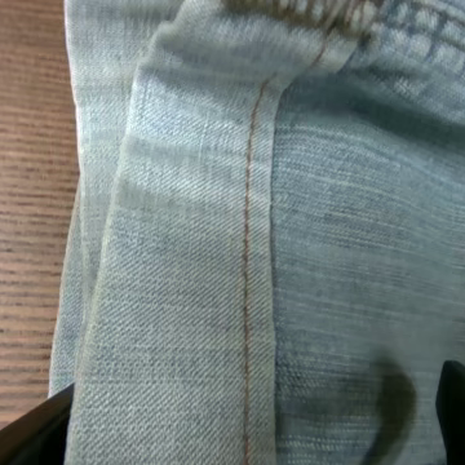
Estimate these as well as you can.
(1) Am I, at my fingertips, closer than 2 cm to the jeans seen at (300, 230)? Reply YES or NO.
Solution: NO.
